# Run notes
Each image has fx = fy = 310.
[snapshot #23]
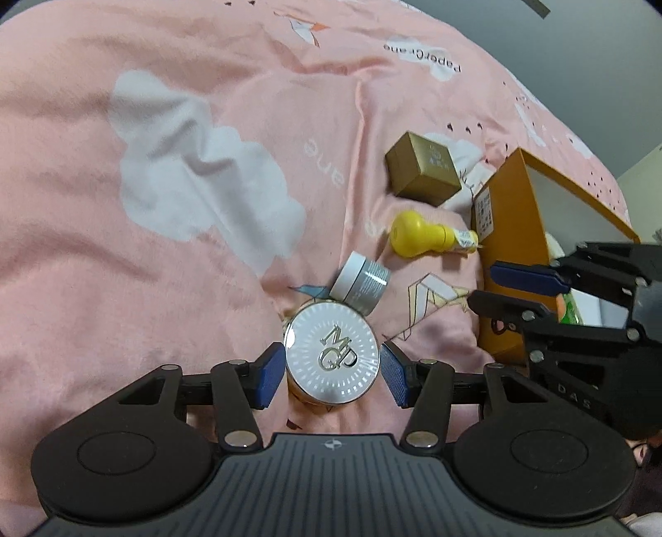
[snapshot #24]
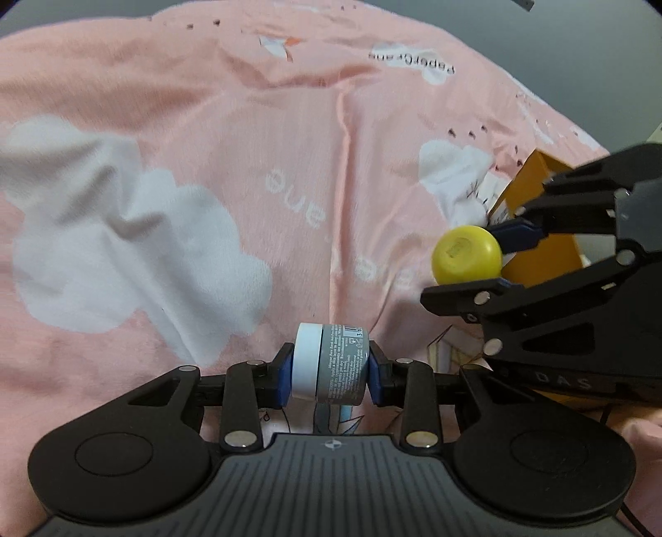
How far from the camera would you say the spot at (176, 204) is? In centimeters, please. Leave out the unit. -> 13.6
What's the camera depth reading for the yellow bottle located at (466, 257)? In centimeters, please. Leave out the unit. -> 14.3
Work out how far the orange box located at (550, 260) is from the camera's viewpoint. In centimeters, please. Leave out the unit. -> 19.7
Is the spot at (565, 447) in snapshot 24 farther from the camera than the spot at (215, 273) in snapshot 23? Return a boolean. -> False
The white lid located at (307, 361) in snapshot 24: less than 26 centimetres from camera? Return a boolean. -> True
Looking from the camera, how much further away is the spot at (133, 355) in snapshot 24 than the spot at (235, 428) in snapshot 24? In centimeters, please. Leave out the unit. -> 3.5
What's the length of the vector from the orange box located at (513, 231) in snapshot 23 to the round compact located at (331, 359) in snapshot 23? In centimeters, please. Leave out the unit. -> 21.9
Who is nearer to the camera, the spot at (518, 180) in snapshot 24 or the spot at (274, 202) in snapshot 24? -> spot at (274, 202) in snapshot 24
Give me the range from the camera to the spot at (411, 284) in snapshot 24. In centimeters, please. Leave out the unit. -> 20.5
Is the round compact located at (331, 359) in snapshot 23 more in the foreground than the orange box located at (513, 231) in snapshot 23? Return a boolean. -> True
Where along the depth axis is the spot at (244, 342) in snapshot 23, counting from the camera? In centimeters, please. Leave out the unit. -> 15.1
